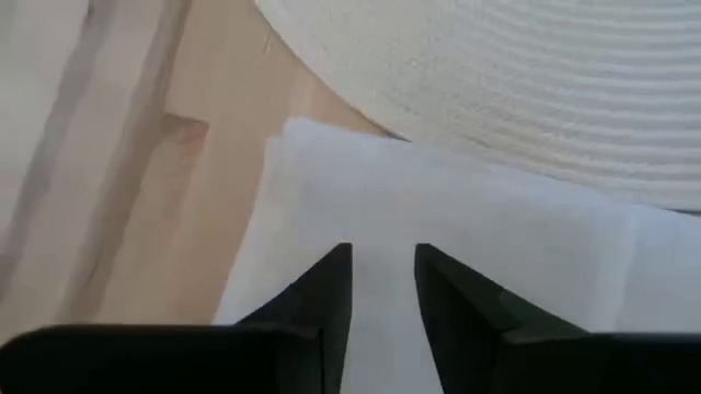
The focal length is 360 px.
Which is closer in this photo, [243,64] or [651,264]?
[651,264]

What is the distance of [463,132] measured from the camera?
0.418 ft

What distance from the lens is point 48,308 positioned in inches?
6.19

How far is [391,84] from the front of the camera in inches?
5.37

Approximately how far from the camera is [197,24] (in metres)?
0.17

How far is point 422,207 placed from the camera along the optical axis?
0.12 meters

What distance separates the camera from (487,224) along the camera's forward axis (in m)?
0.12

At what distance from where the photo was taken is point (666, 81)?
117mm

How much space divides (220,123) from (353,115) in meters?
0.06

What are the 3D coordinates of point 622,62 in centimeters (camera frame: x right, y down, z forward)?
(9.2, -4.8, 12.0)

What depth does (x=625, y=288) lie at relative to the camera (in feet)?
0.34

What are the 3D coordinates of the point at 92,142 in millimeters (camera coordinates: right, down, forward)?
(-124, -28, 166)

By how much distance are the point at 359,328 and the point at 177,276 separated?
0.08m

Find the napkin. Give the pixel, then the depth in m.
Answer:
(460,208), 0.120 m

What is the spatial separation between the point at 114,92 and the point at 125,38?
0.03m

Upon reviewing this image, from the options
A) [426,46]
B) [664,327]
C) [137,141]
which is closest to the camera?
[664,327]

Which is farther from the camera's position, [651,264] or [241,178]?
[241,178]
